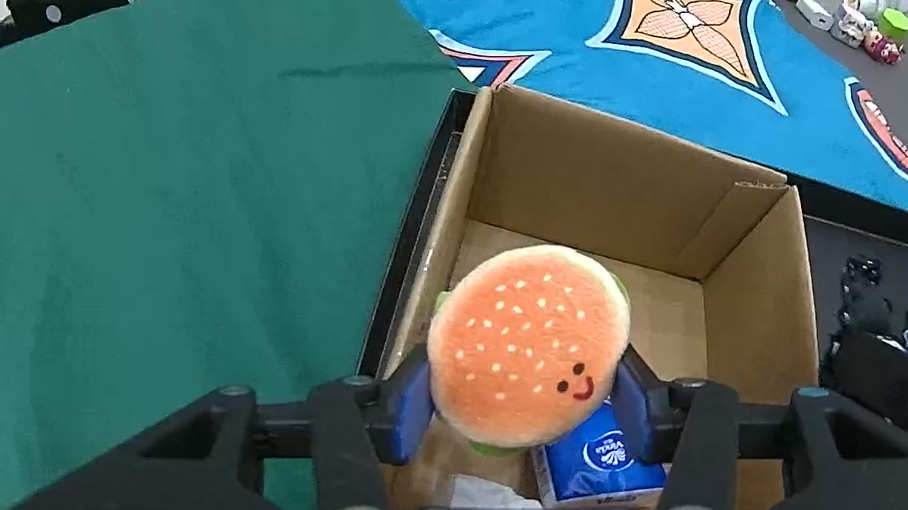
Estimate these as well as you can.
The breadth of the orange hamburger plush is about 4.8cm.
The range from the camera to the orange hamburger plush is 12.8cm.
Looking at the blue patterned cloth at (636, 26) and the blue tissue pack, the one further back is the blue patterned cloth.
